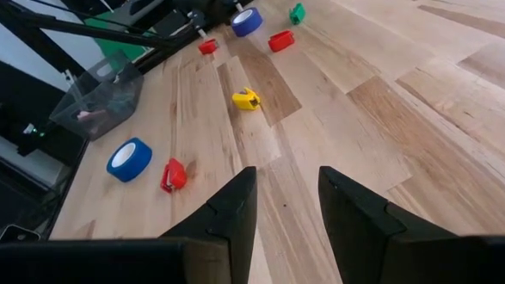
If the blue tape roll near (131, 158) were pushed straight toward the yellow stapler near (245, 98), which way would it move from the camera's view, left or right?
A. left
B. right
B
From the camera's view, to catch the blue tape roll near (131, 158) before it topples sideways into the yellow stapler near (245, 98), put the support on its left or right side?
A. right
B. left
A
If this photo were turned upside down, which would then appear lower in it: the blue tape roll near (131, 158) or the yellow stapler near (245, 98)?
A. the yellow stapler
B. the blue tape roll
A
